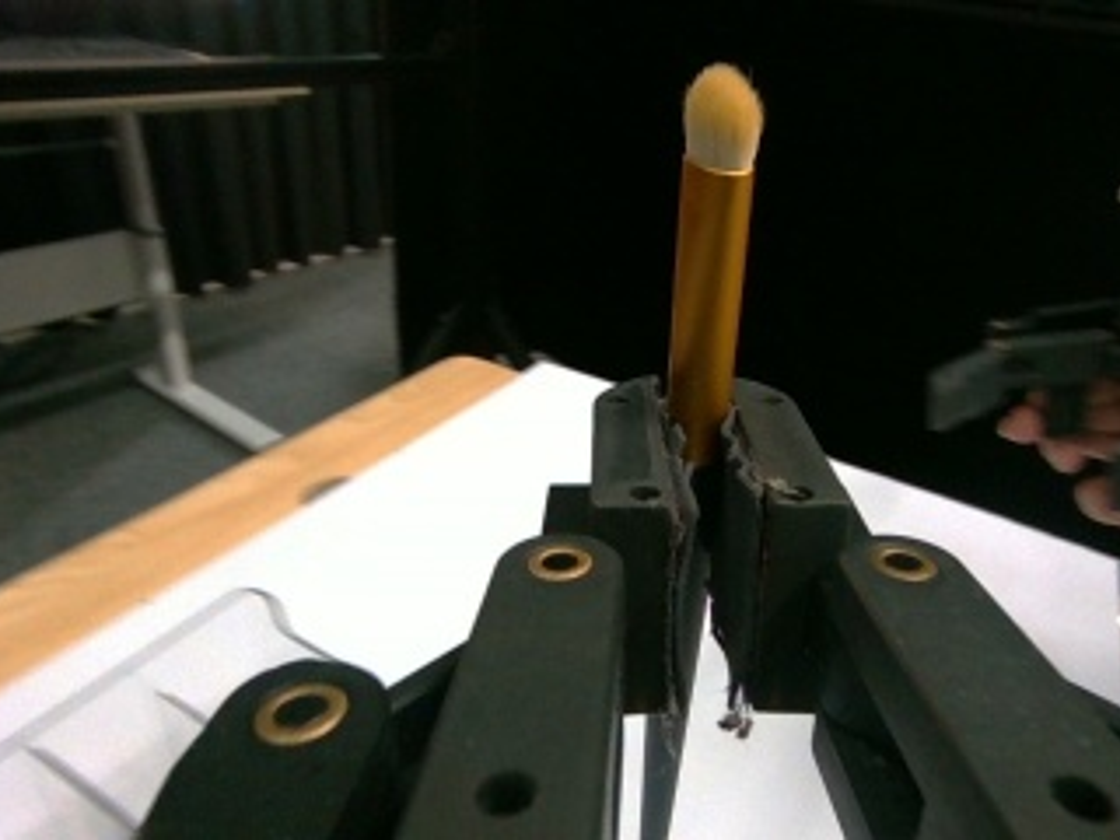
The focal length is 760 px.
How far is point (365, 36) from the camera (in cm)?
235.2
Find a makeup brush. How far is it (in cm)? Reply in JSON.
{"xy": [722, 103], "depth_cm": 7.5}
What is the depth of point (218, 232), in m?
2.224
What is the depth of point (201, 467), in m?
1.579
